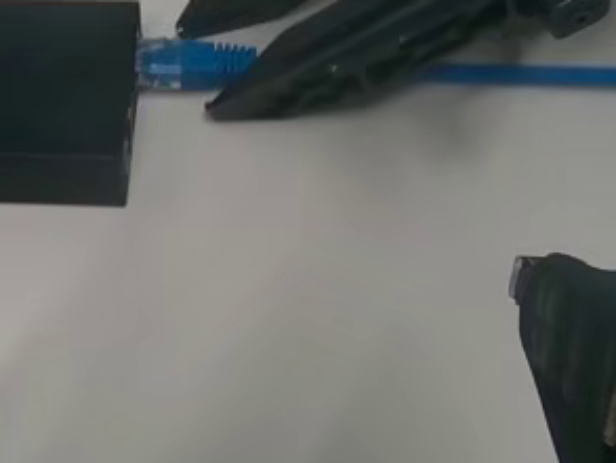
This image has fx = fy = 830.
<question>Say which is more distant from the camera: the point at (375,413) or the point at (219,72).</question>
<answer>point at (219,72)</answer>
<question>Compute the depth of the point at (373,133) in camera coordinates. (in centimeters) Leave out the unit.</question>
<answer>21.6</answer>
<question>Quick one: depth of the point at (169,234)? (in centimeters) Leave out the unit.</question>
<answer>19.7</answer>
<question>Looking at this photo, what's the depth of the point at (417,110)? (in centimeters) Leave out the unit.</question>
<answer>22.2</answer>
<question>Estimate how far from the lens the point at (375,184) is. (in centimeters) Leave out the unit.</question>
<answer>20.8</answer>
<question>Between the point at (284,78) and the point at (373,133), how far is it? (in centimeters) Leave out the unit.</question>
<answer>2.8</answer>
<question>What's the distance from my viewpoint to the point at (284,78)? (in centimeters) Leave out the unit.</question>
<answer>20.5</answer>
